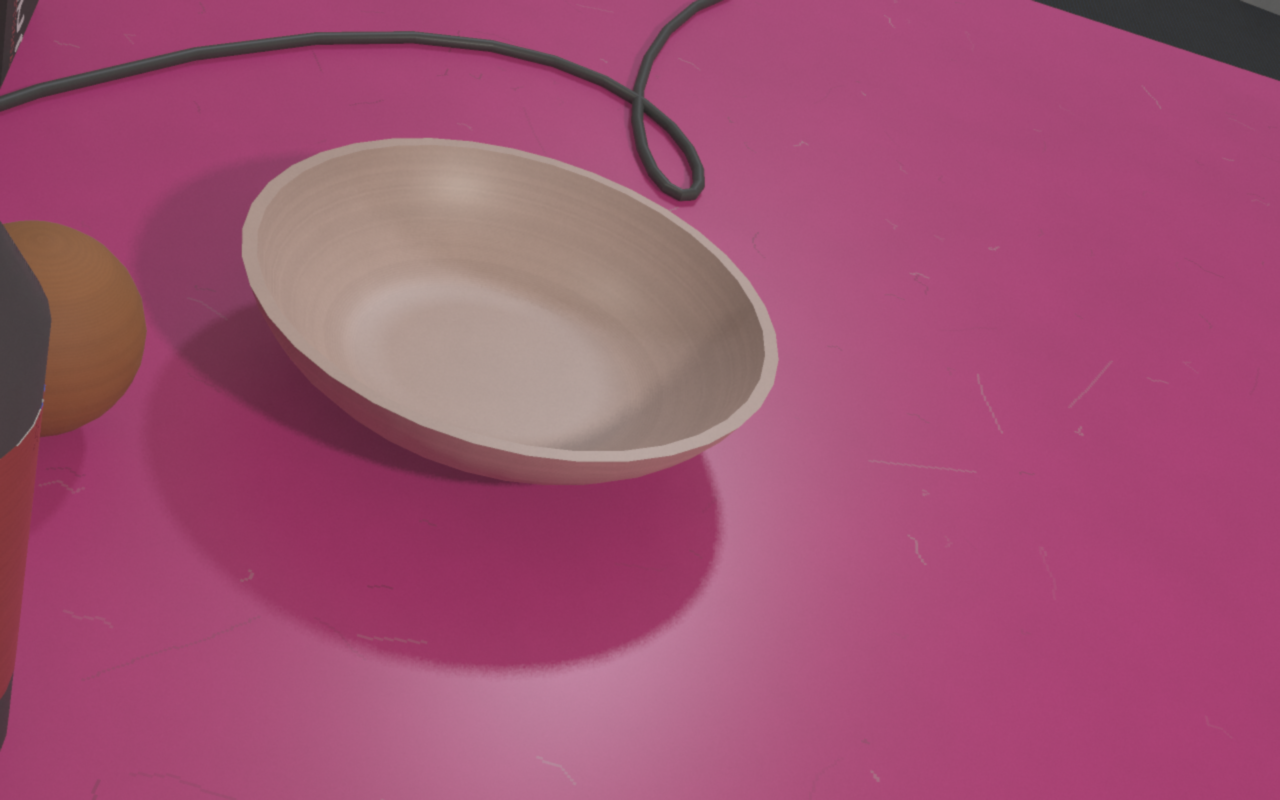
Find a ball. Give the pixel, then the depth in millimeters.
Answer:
(83,323), 303 millimeters

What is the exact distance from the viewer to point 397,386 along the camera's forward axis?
361 mm

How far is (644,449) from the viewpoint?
1.080 ft

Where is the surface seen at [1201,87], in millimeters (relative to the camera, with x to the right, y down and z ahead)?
(216, -120, 661)

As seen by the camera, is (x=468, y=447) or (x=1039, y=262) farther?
(x=1039, y=262)

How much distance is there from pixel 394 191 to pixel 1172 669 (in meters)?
0.202

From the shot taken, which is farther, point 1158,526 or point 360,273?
point 1158,526

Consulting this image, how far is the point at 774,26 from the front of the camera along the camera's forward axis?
58.7cm

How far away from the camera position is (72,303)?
30.2 cm

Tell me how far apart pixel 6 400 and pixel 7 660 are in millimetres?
55

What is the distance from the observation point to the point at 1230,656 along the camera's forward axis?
0.377m

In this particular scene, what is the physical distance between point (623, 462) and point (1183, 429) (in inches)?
7.53

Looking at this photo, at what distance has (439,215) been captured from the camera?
0.402 meters

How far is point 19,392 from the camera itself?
0.218 m

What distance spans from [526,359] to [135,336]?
96 mm

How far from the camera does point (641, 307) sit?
40.1 centimetres

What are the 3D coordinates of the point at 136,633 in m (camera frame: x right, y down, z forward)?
(-0.086, 0.040, 0.293)

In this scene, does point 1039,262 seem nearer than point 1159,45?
Yes
